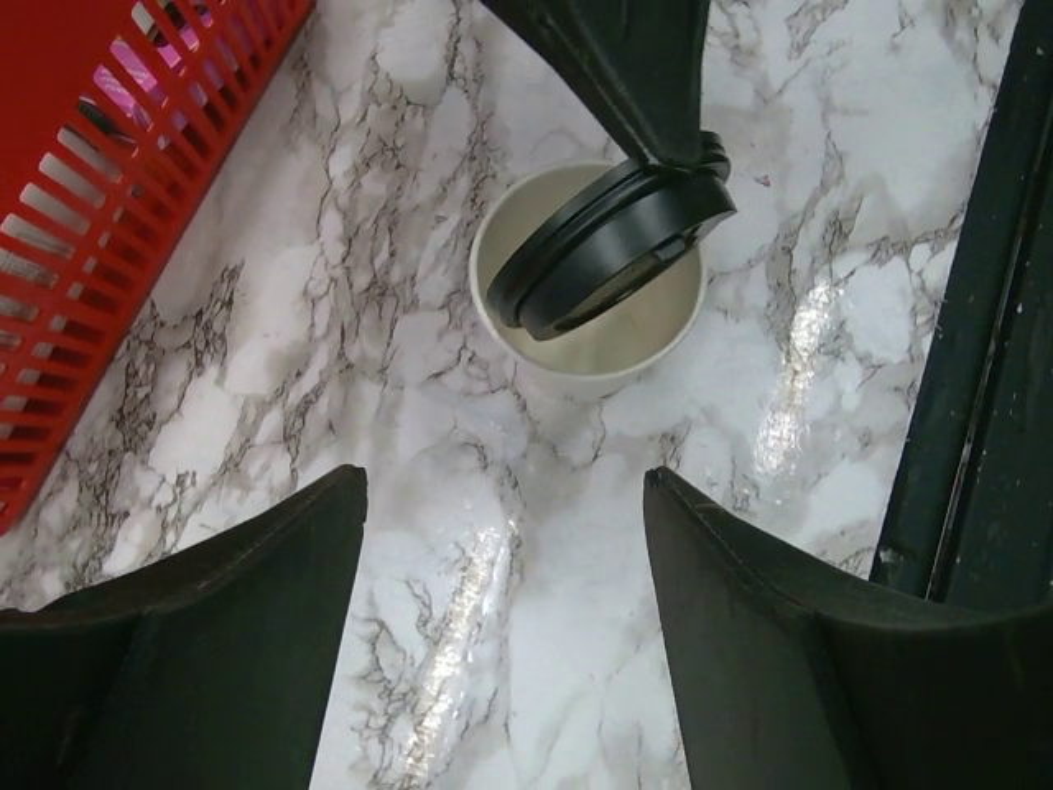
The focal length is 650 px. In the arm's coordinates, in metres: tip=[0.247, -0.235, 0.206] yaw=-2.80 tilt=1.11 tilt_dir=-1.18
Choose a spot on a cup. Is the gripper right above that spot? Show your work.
Cup: at (586, 357)
Going straight down, the gripper lands at: (553, 524)
Error right in the picture ≈ 0.019 m
Error up in the picture ≈ 0.087 m
Picture right, in the arm's axes = (cos(yaw), sin(yaw)) = (cos(-2.80), sin(-2.80)) = (-0.942, -0.335)
Picture up, in the arm's axes = (-sin(yaw), cos(yaw)) = (0.335, -0.942)
Move = error right * picture right + error up * picture up = 0.019 * (-0.942, -0.335) + 0.087 * (0.335, -0.942) = (0.011, -0.088) m
Goal = tip + move = (0.247, -0.235) + (0.011, -0.088) = (0.258, -0.323) m
Length of the move = sqrt(0.011^2 + (-0.088)^2) = 0.089 m
Lined up (within 0.02 m)? 0.089 >= 0.02, so no
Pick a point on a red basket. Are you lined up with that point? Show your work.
Red basket: at (129, 97)
Going straight down, the gripper lands at: (553, 524)
Error right in the picture ≈ -0.190 m
Error up in the picture ≈ 0.192 m
Picture right, in the arm's axes = (cos(yaw), sin(yaw)) = (cos(-2.80), sin(-2.80)) = (-0.942, -0.335)
Picture up, in the arm's axes = (-sin(yaw), cos(yaw)) = (0.335, -0.942)
Move = error right * picture right + error up * picture up = -0.190 * (-0.942, -0.335) + 0.192 * (0.335, -0.942) = (0.243, -0.117) m
Goal = tip + move = (0.247, -0.235) + (0.243, -0.117) = (0.490, -0.352) m
Length of the move = sqrt(0.243^2 + (-0.117)^2) = 0.270 m
Lined up (within 0.02 m)? 0.270 >= 0.02, so no
